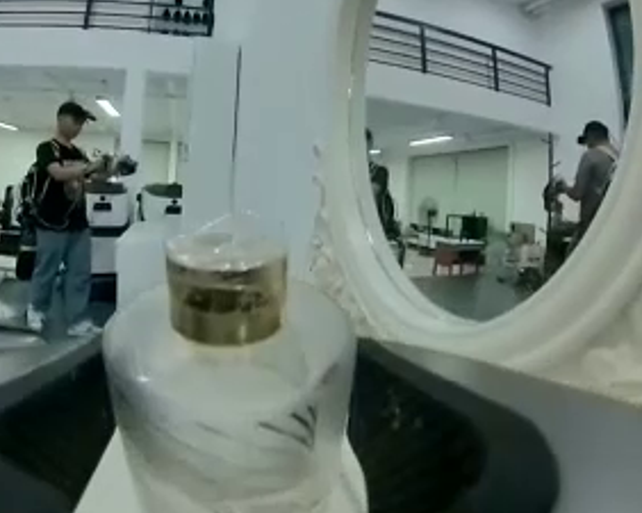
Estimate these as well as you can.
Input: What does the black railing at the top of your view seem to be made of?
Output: The railing seems to be made of metal.
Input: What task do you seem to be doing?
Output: handling a white bottle
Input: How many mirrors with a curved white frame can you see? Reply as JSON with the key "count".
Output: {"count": 1}
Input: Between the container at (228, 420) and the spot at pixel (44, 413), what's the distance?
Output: About 4.5 cm.
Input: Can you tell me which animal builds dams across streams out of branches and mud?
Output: the beaver
